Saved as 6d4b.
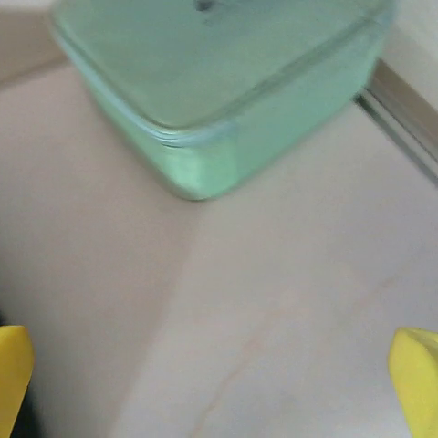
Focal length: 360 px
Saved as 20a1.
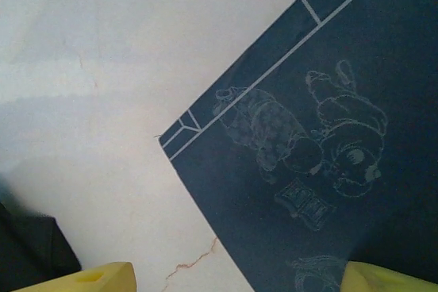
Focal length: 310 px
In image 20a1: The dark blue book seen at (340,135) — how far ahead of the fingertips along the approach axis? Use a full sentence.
For the fingertips to be even with the dark blue book seen at (340,135), the arm must advance 11 mm.
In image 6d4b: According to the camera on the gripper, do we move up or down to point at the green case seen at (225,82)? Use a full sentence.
From the wrist cam's viewpoint, getting the tool on the green case seen at (225,82) means going up.
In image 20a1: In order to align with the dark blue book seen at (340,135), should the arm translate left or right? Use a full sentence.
The side of the gripper that the dark blue book seen at (340,135) is on is the right.
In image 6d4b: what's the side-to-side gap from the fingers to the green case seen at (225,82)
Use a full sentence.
The horizontal offset in the image from the tool tip to the green case seen at (225,82) is 12 mm to the right.
